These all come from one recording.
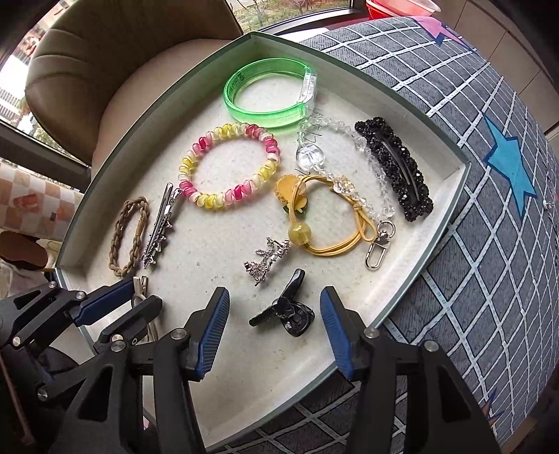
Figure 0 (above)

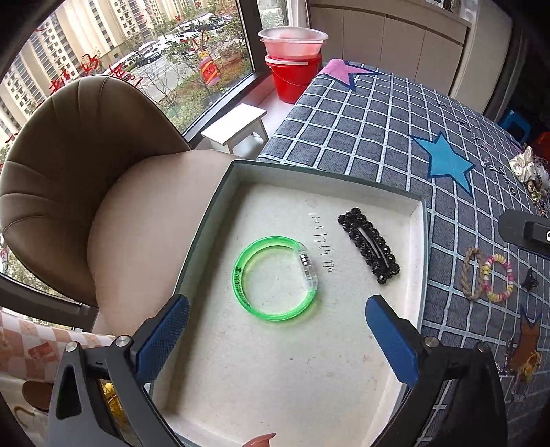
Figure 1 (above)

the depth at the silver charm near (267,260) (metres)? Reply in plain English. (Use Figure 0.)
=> Close to 0.131 m.
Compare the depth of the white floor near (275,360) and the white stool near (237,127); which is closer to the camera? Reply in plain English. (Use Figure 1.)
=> Should be the white floor.
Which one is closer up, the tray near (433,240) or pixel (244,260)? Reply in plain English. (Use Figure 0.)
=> The nearer one is the tray near (433,240).
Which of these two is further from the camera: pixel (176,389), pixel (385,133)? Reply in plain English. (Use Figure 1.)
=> My answer is pixel (385,133).
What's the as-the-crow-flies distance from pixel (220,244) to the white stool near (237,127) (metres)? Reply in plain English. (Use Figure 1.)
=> It comes to 0.823 m.
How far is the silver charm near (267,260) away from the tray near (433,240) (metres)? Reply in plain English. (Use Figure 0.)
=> About 0.099 m, straight-line.
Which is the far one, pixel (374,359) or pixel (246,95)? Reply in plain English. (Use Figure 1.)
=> I'd go with pixel (246,95).
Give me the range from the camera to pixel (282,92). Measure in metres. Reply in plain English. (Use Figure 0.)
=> 0.147 m from the camera.
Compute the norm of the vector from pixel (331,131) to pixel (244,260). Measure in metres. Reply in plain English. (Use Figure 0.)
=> Around 0.109 m.
